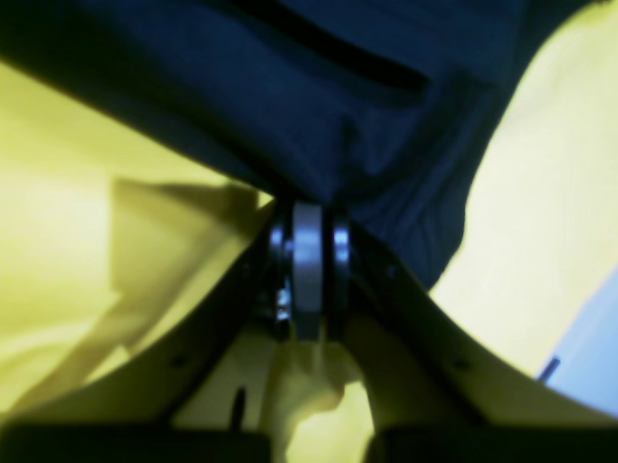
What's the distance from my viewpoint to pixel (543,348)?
215 millimeters

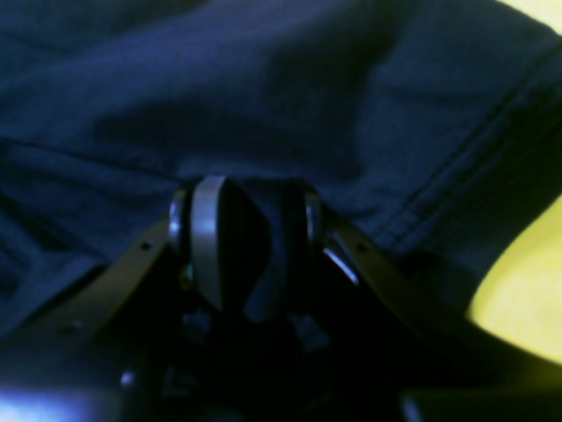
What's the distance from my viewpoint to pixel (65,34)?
128 millimeters

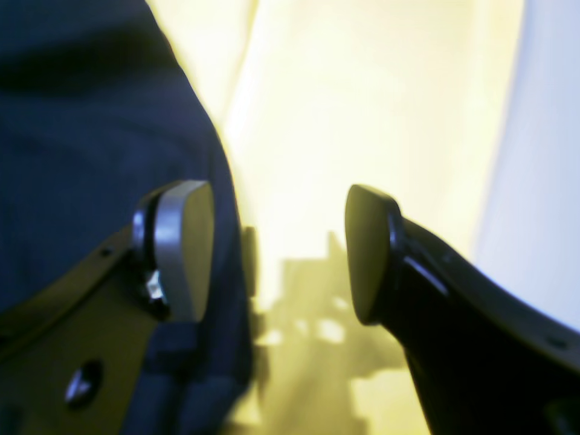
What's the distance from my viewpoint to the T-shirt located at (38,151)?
189 millimeters

